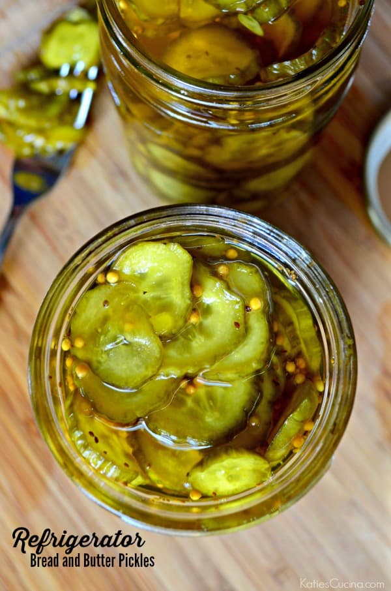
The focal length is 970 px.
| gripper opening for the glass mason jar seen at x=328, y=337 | 9.1 centimeters |
